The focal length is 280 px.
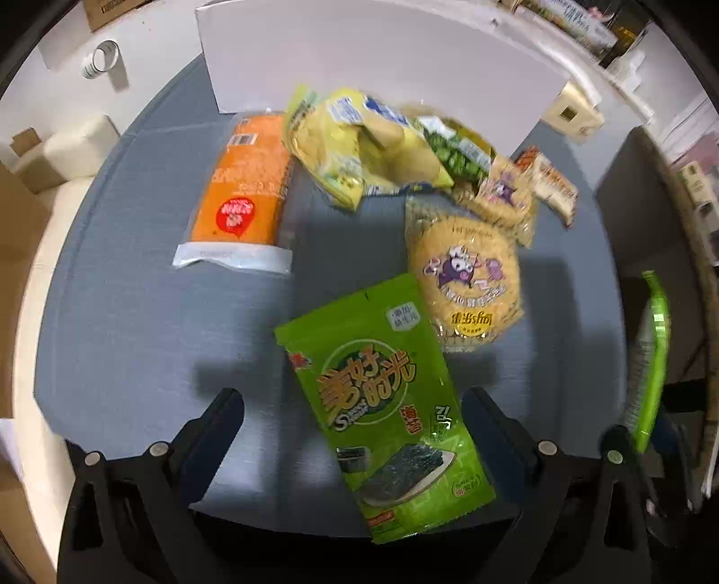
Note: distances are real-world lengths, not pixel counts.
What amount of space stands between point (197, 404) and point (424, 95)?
0.963 ft

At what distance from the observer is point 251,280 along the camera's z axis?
169mm

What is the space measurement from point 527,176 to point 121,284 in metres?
0.368

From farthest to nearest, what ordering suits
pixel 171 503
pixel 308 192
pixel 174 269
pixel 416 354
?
1. pixel 308 192
2. pixel 174 269
3. pixel 416 354
4. pixel 171 503

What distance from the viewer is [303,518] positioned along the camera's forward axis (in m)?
0.137

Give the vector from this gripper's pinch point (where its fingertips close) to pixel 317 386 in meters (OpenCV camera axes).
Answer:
(-0.019, 0.004, 0.008)

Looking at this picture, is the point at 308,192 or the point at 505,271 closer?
the point at 505,271

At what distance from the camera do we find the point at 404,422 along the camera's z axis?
0.137 meters

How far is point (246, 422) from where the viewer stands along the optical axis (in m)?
0.148

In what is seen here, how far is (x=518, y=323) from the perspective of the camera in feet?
0.608

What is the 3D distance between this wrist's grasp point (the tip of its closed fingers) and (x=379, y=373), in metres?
0.016

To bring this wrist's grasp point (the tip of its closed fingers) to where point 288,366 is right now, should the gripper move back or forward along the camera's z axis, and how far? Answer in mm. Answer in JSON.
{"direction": "forward", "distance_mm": 29}

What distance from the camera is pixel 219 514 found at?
129mm

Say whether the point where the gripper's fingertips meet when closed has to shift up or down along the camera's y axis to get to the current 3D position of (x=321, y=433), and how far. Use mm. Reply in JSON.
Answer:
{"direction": "down", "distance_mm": 38}

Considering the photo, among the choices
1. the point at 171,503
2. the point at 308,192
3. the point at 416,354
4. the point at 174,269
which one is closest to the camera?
the point at 171,503

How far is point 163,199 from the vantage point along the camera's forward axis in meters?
0.175

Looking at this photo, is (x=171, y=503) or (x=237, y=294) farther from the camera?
(x=237, y=294)

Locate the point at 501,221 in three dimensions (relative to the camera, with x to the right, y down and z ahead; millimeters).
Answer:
(117, -72, 191)

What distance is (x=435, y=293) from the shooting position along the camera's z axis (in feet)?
0.527

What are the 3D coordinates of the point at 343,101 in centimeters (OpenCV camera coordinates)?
(-0.7, -13.2, 13.8)

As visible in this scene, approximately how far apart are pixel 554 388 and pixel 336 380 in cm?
18.0

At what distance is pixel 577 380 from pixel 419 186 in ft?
0.698

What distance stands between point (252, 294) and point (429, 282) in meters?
0.110

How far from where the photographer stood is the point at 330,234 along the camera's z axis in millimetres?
183

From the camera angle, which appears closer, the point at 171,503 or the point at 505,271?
the point at 171,503

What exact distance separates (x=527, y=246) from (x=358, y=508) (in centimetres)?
24.2

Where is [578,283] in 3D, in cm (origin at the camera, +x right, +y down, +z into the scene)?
(22.0, -2.7, 20.5)
